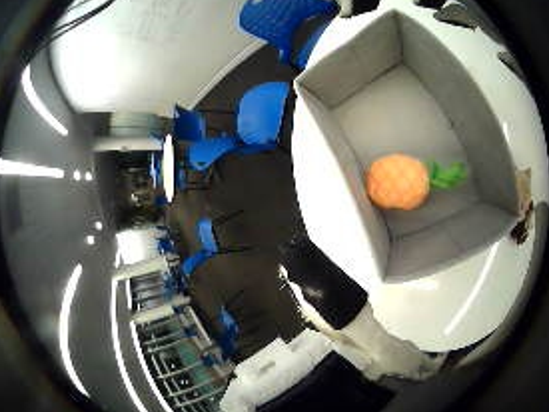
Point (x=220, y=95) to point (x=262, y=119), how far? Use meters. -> 1.89
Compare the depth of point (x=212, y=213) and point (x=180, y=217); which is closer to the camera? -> point (x=212, y=213)
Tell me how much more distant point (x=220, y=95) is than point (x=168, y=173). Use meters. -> 0.34
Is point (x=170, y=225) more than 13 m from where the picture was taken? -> No.
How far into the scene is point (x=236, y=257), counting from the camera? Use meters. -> 2.28
